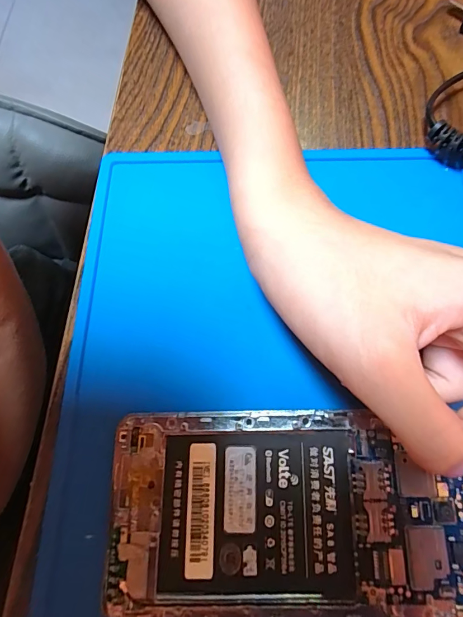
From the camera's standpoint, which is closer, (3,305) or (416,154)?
(416,154)

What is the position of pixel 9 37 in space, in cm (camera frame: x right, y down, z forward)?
(-81.0, -99.8, 134.5)

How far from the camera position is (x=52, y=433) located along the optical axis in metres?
0.178

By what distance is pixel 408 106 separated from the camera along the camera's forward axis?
0.610ft

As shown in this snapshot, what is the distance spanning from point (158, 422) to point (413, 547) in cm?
10.7

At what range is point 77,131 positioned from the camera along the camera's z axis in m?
0.402

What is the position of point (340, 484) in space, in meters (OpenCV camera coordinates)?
(0.044, 0.068, 0.154)

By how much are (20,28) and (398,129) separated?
1.707m

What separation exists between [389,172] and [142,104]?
0.469ft

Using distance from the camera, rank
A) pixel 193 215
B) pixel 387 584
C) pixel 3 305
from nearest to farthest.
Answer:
pixel 387 584, pixel 193 215, pixel 3 305

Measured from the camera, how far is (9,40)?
4.436 ft

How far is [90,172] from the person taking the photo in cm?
41.4

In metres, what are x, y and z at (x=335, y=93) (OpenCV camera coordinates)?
(0.058, -0.121, 0.194)

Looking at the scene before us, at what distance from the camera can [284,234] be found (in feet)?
0.422

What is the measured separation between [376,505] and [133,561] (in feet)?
0.307

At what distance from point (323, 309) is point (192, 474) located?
3.60 inches

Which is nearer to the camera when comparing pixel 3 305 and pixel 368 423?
pixel 368 423

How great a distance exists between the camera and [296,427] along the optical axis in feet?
0.519

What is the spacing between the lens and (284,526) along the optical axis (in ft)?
0.505

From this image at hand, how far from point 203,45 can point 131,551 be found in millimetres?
211

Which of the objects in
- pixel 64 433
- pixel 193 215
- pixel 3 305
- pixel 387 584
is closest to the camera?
pixel 387 584

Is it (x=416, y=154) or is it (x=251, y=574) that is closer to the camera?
(x=251, y=574)

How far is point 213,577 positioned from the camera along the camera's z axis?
0.507 ft
